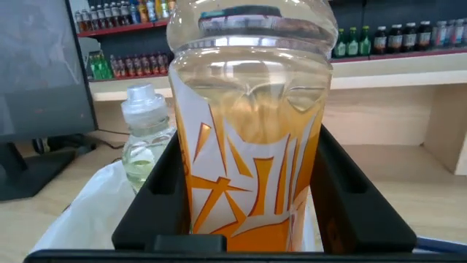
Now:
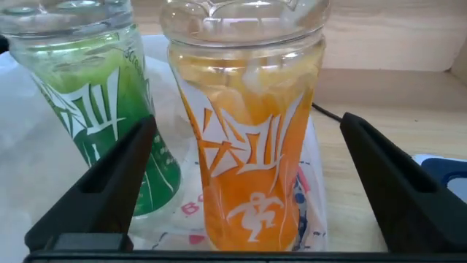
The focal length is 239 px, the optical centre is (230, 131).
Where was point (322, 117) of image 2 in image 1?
hidden
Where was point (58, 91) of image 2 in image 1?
hidden
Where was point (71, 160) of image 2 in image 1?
hidden
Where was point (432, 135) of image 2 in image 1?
[407, 206]
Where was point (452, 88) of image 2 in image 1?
[425, 162]
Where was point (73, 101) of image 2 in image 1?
hidden
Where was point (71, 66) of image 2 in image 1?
hidden
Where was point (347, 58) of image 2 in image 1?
[338, 136]
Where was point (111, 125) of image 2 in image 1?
hidden
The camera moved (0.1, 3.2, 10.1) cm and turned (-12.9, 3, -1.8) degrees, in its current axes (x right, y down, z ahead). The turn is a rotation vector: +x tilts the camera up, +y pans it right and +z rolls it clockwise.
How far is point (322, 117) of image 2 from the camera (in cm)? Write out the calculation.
Same point in image 1: hidden, so can't triangulate
Depth ≈ 32.0 cm
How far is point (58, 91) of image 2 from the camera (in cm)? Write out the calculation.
Same point in image 1: hidden, so can't triangulate
Depth ≈ 12.6 cm
